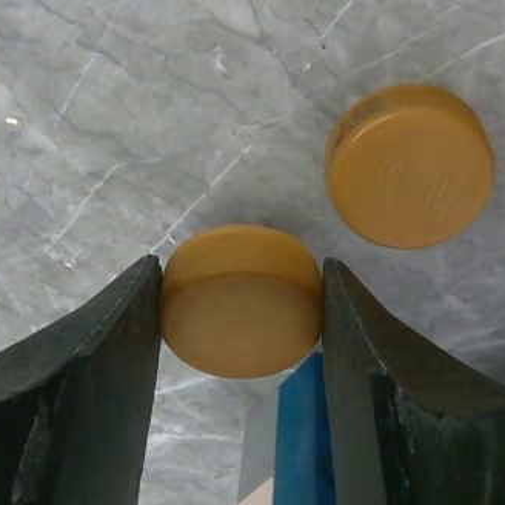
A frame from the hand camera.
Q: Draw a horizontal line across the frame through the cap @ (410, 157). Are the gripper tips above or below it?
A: below
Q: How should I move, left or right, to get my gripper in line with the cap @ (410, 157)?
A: right
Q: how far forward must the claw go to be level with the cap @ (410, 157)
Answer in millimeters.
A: 16
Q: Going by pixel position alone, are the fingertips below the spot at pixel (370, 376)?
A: no
